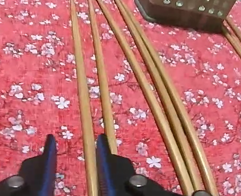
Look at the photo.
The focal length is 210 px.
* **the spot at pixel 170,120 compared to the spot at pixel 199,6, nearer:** spot at pixel 170,120
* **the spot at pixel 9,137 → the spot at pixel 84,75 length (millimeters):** 75
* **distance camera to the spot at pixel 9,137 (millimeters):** 123
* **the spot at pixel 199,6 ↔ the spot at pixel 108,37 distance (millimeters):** 132
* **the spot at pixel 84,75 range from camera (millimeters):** 167
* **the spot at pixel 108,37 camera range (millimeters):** 207
